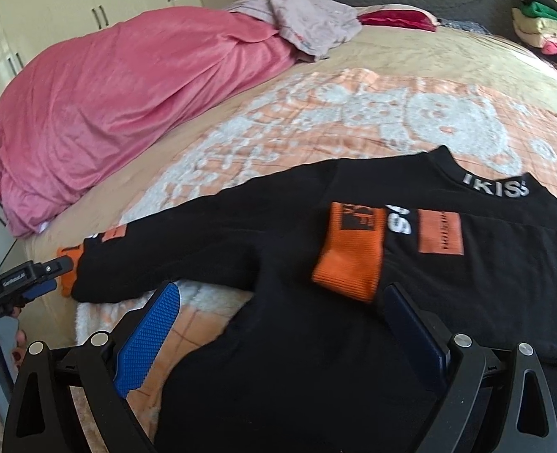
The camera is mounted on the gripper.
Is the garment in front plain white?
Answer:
No, the garment in front is black with orange parts.
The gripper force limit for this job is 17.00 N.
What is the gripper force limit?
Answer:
17.00 N
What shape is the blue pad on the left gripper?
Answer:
Roughly rectangular
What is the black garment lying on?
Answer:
It is lying on a patterned orange and white cloth.
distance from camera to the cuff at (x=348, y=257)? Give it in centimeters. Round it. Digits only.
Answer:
20
